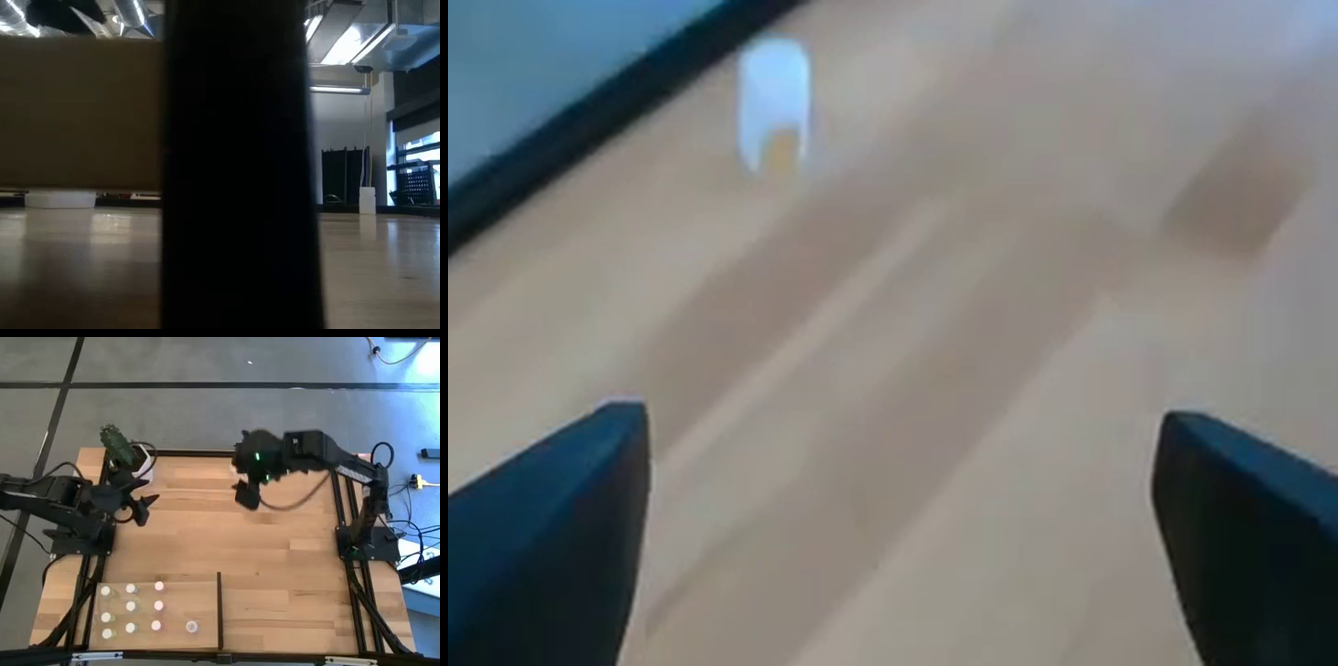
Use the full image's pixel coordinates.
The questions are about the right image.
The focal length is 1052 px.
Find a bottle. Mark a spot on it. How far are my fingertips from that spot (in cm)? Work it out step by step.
Where the fingertips would meet: pixel (907, 463), depth ≈ 11.0 cm
Bottle: pixel (776, 102), depth ≈ 48.8 cm
Forward = object depth - fingertip depth = 48.8 - 11.0 = 37.8 cm
Right of the fingertips ≈ -2.6 cm
Down from the fingertips ≈ -10.2 cm
Distance = √(forward² + right² + down²) = √(37.8² + (-2.6)² + (-10.2)²) = 39.2 cm
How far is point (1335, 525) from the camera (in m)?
0.077
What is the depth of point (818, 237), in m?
0.504
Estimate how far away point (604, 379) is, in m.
0.449
